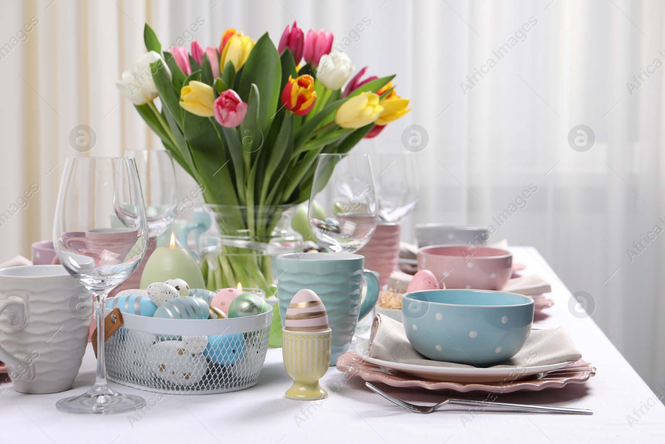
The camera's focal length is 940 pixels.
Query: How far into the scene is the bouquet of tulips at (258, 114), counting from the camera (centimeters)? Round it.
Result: 118 cm
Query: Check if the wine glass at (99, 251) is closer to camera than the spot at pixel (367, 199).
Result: yes
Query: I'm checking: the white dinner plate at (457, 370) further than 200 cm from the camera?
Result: no
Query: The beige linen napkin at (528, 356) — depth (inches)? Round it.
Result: 38 in
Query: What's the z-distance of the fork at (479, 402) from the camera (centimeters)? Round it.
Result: 87 cm
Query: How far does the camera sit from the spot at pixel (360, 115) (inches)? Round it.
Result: 47 in
